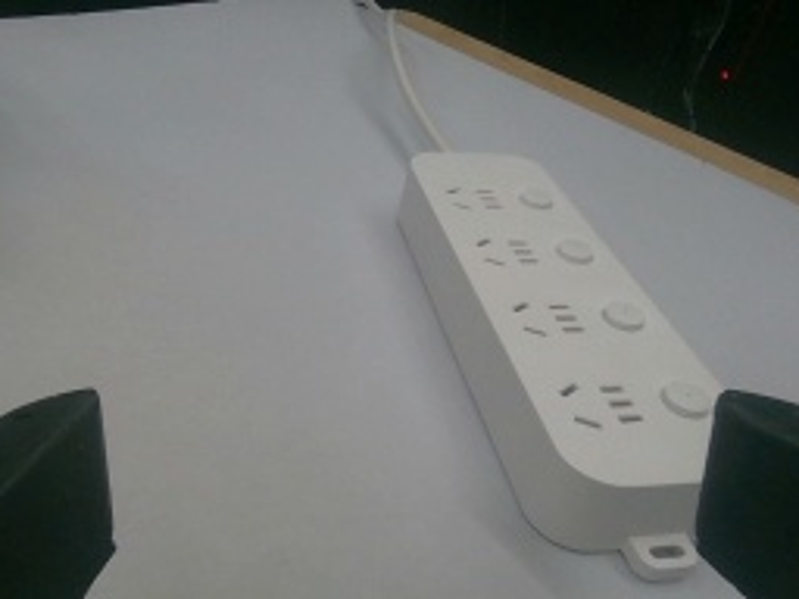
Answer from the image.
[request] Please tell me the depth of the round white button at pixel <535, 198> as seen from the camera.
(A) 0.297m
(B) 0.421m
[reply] (A) 0.297m
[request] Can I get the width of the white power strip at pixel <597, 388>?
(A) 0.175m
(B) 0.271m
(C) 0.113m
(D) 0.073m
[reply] (D) 0.073m
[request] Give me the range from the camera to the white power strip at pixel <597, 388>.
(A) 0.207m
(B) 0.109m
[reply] (A) 0.207m
